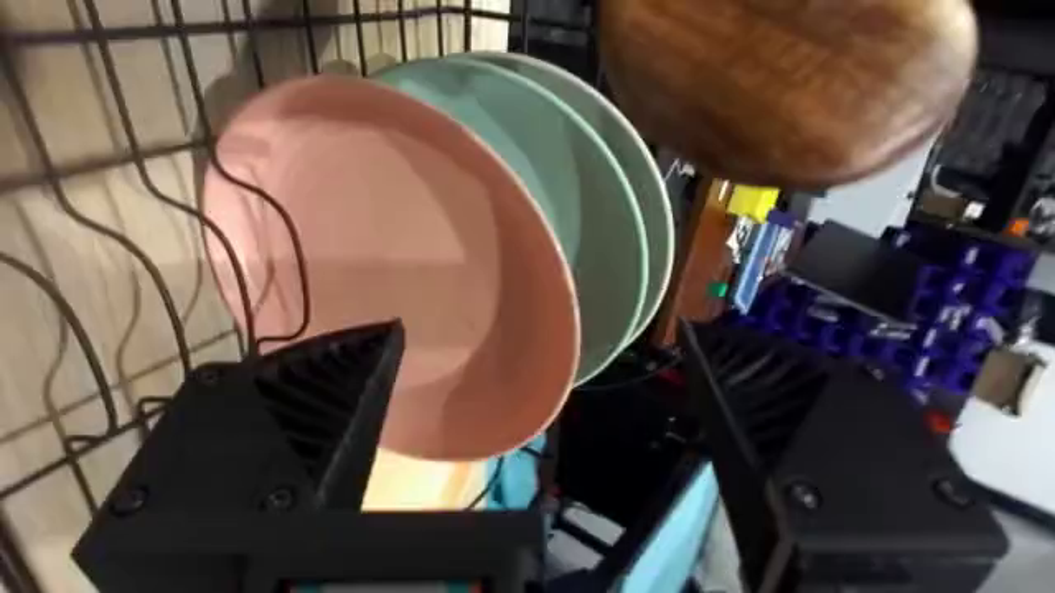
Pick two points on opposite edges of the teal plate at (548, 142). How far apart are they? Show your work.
Real size: about 13.9 cm
Opposite edges: (454, 56), (633, 326)
Size in pixels = sqrt((633 - 454)^2 + (326 - 56)^2) = 324 px
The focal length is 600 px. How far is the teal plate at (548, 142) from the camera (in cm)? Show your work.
Distance = focal length * real size / size in pixels = 600 * 13.9 / 324 = 25.7 cm
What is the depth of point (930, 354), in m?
3.198
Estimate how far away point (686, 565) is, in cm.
222.2
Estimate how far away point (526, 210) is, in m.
0.215
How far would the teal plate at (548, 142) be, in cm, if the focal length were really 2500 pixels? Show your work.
Distance = focal length * real size / size in pixels = 2500 * 13.9 / 324 = 107.3 cm
